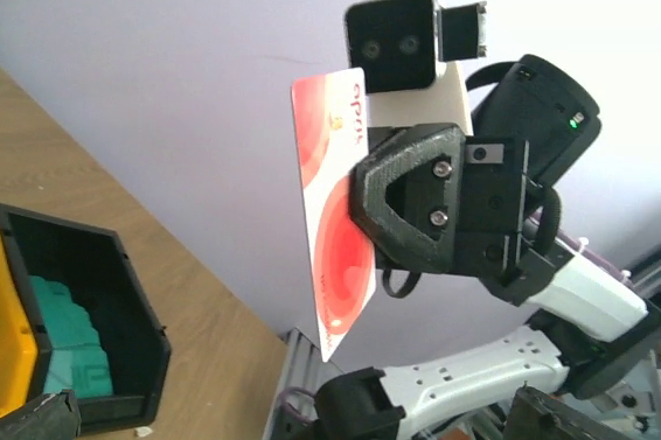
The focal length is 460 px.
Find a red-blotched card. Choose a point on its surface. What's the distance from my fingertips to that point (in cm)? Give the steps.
Where the fingertips would meet: pixel (289, 418), depth ≈ 9.5 cm
Red-blotched card: pixel (329, 112), depth ≈ 13.5 cm
Forward = object depth − fingertip depth = 13.5 − 9.5 = 4.0 cm
Right of the fingertips ≈ 1.2 cm
Down from the fingertips ≈ -7.6 cm
Straight-line distance = √(forward² + right² + down²) = √(4.0² + 1.2² + (-7.6)²) = 8.7 cm
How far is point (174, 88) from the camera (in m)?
0.696
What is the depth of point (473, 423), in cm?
119.8
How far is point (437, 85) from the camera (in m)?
0.217
